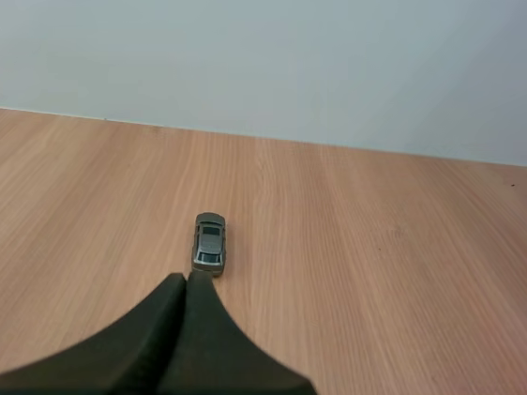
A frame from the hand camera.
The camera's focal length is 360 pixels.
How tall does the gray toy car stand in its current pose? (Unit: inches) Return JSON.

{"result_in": 0.9}

